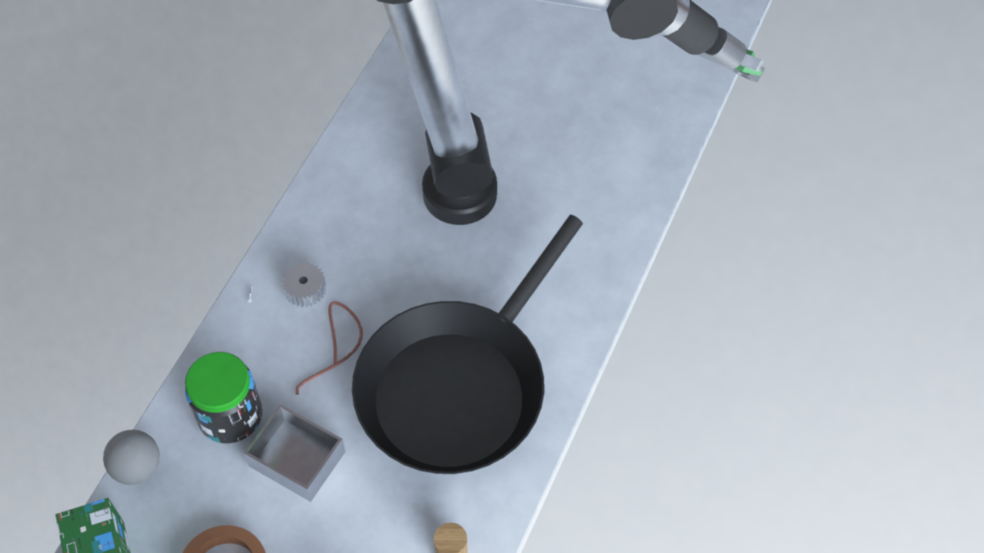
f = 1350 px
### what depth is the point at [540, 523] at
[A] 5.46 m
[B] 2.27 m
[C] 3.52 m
B

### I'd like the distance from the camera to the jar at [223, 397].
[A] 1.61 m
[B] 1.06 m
A

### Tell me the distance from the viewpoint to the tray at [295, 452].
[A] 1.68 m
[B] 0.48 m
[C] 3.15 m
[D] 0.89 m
A

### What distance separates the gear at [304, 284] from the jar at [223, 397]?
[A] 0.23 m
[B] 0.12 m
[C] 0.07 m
A

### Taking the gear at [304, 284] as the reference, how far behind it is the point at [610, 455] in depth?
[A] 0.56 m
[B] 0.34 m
A

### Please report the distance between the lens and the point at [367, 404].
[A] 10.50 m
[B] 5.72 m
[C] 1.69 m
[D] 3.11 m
C

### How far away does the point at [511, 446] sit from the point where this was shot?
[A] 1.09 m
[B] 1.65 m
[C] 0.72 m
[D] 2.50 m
B

